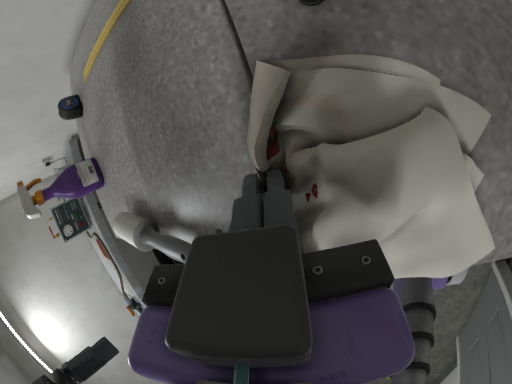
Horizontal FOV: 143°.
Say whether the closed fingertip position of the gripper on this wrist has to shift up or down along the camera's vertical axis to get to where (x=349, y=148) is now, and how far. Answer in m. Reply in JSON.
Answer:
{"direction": "up", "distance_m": 0.020}

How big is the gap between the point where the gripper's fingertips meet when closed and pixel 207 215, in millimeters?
96

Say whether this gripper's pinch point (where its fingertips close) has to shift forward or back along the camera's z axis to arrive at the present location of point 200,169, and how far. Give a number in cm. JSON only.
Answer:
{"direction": "forward", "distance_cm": 4.5}

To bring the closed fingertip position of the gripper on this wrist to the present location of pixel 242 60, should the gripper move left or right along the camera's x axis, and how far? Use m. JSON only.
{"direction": "left", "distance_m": 0.018}

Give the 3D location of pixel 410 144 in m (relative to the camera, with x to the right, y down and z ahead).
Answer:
(0.075, -0.023, 0.078)

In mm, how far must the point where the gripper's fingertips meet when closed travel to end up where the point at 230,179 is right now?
43

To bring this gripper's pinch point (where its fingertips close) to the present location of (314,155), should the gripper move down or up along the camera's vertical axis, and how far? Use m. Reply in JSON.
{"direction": "up", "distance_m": 0.019}

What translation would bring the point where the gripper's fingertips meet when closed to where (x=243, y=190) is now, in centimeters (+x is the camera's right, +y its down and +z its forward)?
(-1.5, 0.3, -2.3)

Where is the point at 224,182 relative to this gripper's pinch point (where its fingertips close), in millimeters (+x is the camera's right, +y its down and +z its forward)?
(-37, -5, 35)

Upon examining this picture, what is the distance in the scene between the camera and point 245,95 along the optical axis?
0.147m

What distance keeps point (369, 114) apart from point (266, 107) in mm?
65

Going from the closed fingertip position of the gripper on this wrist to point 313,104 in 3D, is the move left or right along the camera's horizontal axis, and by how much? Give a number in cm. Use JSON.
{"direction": "right", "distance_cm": 2.8}

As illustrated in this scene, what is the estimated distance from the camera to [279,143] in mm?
144

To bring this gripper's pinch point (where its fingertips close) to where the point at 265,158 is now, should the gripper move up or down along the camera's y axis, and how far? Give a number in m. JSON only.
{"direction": "up", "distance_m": 0.020}

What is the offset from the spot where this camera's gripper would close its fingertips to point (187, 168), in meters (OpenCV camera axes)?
(-0.082, -0.022, 0.055)

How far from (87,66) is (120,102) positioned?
220 mm

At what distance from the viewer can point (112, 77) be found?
24.0 cm

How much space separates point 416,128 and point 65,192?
1.821 feet

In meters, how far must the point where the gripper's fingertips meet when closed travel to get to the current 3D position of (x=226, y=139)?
0.055

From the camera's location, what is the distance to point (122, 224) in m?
0.295
